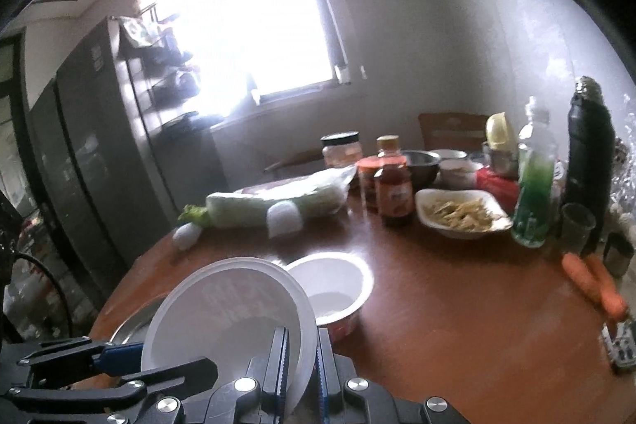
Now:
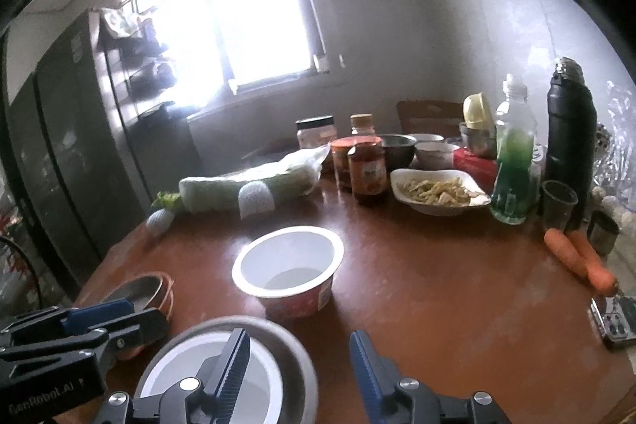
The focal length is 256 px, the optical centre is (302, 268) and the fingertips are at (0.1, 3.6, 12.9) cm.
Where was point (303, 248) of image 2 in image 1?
[333, 273]
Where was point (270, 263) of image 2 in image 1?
[300, 286]
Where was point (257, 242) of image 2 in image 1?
[287, 267]
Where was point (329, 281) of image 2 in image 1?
[358, 310]
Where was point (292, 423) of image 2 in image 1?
out of view
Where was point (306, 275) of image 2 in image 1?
[336, 300]
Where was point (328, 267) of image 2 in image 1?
[358, 298]
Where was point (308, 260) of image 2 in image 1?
[337, 285]
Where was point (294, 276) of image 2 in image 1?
[324, 301]
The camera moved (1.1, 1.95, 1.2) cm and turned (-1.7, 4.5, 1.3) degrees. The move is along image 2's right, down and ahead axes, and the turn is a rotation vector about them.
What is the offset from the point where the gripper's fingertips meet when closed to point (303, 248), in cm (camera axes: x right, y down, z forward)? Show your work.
Match in image 1: (333, 273)
Lens distortion: small
With the camera's turn undone = (333, 273) rotated by (1.7, -4.5, -1.3) degrees = (313, 265)
Shift in y = 265 - 248 = 17 px
Pixels from centre = 265 - 268 = -3 px
Depth = (focal length · move down - pixels from centre · move ahead) / shift = (256 · 1.95 - (-3) · 1.2) / 17 = (499.2 - (-3.6)) / 17 = 502.8 / 17 = 29.6 cm
Right of the camera = (x - centre x) · depth / focal length = (303 - 302) · 29.6 / 256 = 0.1 cm
Down from the camera = (y - centre y) · depth / focal length = (248 - 268) · 29.6 / 256 = -2.3 cm
From the fingertips = (right, down, depth) - fingertips = (0.1, -2.3, 29.6) - (0.1, 3.6, 12.9) = (0.0, -5.9, 16.7) cm
Would closing now pinch that exact spot? no
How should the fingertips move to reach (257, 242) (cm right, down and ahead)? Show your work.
Match in image 1: (287, 267)
Lens distortion: small
With the camera's turn undone = (287, 267) rotated by (1.7, -4.5, -1.3) degrees = (267, 260)
Shift in y = 260 - 242 = 18 px
Pixels from centre = 260 - 268 = -8 px
Depth = (focal length · move down - pixels from centre · move ahead) / shift = (256 · 1.95 - (-8) · 1.2) / 18 = (499.2 - (-9.6)) / 18 = 508.8 / 18 = 28.3 cm
Right of the camera ≈ -5.1 cm
Down from the camera ≈ -3.0 cm
From the fingertips = (right, down, depth) - fingertips = (-5.1, -3.0, 28.3) - (0.1, 3.6, 12.9) = (-5.2, -6.6, 15.4) cm
Would closing now pinch that exact spot? no
